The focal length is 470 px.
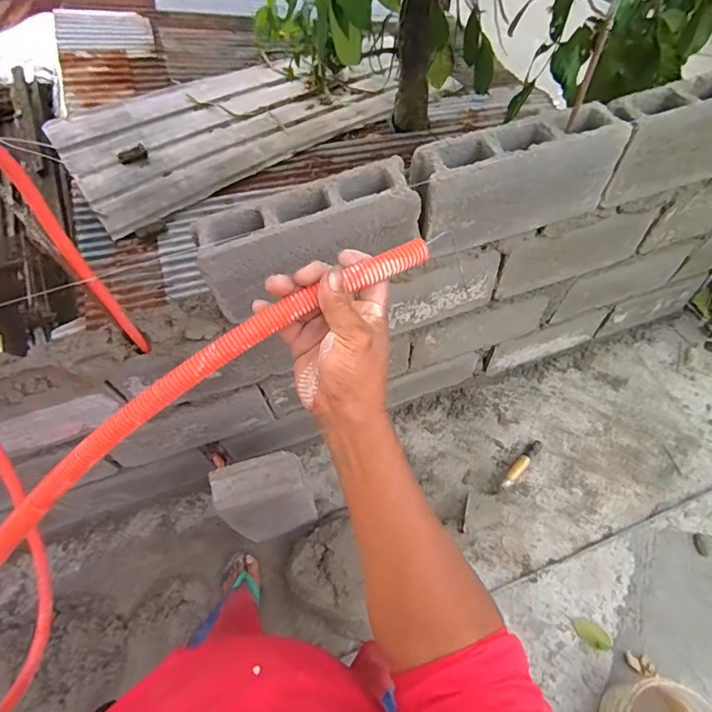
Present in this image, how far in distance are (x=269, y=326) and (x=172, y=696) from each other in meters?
0.27

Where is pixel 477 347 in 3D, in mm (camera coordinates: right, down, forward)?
(364, -26, 1399)

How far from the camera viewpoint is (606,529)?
1.37 m

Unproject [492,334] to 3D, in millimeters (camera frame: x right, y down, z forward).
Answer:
(395, -62, 1355)

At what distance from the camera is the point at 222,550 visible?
4.665ft

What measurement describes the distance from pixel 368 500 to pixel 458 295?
83.5 cm

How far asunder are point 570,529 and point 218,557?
3.451ft

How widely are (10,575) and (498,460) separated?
1562 millimetres

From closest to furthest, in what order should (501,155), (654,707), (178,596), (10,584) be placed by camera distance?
(501,155) < (654,707) < (178,596) < (10,584)

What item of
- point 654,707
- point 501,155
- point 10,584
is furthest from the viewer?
point 10,584

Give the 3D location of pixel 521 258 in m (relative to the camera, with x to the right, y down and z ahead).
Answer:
(0.384, -0.227, 1.083)

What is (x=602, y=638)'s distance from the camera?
3.960 ft

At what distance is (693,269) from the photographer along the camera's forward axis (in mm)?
1507

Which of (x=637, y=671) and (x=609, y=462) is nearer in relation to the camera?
(x=637, y=671)

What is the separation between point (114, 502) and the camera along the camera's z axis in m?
1.50

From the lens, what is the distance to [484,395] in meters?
1.60

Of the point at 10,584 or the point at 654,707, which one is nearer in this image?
the point at 654,707

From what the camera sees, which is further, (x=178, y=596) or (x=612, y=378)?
(x=612, y=378)

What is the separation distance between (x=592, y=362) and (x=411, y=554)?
155.8 centimetres

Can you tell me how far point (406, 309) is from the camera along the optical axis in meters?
1.08

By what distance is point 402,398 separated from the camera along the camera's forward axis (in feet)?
5.00

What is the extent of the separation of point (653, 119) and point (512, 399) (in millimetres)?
927

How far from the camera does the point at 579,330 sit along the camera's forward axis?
1.58m
